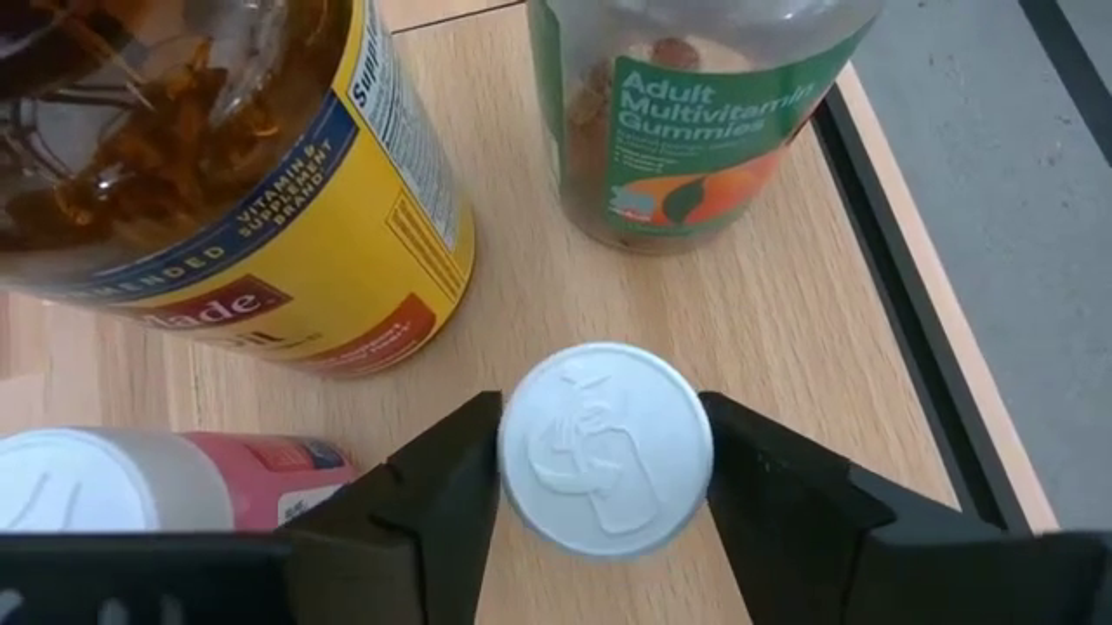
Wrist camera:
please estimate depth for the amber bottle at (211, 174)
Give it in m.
0.067 metres.

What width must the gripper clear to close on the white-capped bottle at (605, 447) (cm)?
3.3 centimetres.

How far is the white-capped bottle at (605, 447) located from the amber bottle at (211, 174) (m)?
0.064 metres.

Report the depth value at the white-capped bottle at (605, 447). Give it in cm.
8.6 centimetres.

